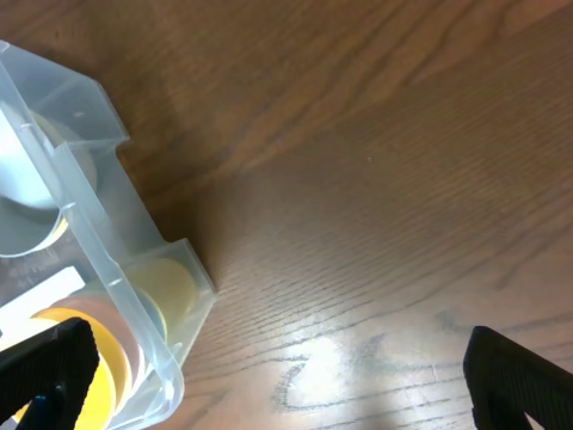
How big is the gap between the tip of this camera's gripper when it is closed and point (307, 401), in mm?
304

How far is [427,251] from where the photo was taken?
1.053ft

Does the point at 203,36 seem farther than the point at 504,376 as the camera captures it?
Yes

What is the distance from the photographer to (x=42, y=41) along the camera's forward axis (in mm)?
337

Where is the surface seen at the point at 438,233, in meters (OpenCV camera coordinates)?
(0.123, 0.015, 0.317)

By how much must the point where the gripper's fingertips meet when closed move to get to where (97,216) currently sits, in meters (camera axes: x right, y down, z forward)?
(-0.115, -0.033, 0.142)

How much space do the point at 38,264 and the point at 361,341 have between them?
0.322 metres

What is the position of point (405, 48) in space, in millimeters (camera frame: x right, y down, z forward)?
(90, -127, 295)

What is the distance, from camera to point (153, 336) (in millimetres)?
230

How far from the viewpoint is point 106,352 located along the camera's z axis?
212mm

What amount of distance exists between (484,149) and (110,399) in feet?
0.999

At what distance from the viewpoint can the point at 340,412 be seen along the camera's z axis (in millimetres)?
361

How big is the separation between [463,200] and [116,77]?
31.0cm

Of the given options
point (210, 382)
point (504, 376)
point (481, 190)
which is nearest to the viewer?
point (504, 376)

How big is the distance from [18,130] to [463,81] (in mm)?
301

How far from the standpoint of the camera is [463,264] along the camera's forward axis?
0.319 m

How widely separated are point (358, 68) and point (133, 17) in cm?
19.5

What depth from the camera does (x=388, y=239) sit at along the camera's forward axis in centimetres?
32.4

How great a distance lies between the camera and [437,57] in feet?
0.962

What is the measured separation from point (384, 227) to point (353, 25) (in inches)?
6.32

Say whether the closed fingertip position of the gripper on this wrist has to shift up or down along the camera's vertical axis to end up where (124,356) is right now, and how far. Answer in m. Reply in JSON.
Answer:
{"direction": "down", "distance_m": 0.046}

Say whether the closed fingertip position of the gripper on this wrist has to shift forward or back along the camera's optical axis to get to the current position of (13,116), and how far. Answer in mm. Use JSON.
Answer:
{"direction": "forward", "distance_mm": 118}

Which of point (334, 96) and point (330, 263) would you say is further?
point (330, 263)

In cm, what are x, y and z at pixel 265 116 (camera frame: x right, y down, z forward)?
(-1.8, -8.2, 32.1)

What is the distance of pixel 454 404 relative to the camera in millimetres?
342

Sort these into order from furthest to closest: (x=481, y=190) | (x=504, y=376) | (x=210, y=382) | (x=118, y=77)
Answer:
(x=210, y=382)
(x=118, y=77)
(x=481, y=190)
(x=504, y=376)

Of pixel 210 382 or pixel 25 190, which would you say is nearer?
pixel 25 190
